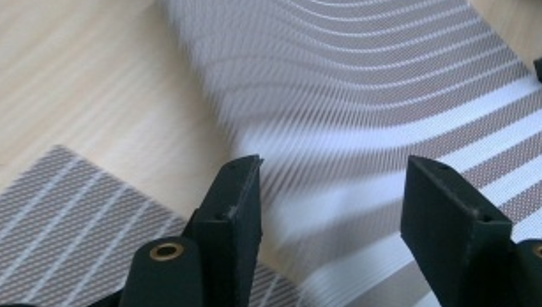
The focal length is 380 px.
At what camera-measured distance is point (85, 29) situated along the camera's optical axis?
0.706 feet

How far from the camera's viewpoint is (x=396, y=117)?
0.205 metres

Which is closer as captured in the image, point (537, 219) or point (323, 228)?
point (323, 228)

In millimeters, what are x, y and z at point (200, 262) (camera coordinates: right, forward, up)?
(-12, 67, -19)

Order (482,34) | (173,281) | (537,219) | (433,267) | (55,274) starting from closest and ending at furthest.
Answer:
(173,281) → (433,267) → (55,274) → (537,219) → (482,34)

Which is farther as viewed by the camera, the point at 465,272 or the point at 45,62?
the point at 45,62

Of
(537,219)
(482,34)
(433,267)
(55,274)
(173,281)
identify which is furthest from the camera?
(482,34)

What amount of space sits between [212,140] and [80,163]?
59 mm

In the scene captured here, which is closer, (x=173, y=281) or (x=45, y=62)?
(x=173, y=281)

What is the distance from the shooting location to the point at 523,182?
0.192m

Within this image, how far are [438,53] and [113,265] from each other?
0.212 m

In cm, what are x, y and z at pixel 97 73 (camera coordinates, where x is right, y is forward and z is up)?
(-8.7, 20.2, 4.1)

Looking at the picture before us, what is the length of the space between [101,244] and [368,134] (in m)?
0.131

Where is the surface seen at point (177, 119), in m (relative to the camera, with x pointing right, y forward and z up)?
(-0.045, 0.193, 0.017)

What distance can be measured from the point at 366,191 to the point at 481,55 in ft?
0.446

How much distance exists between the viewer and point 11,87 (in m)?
0.194

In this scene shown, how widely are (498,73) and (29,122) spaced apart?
0.852ft

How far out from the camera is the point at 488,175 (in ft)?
0.633

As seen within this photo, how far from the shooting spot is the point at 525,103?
219mm

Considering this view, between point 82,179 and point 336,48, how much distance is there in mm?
150

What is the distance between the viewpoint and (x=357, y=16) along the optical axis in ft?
0.790

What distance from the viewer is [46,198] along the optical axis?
16.8 cm

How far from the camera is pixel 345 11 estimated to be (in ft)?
0.793
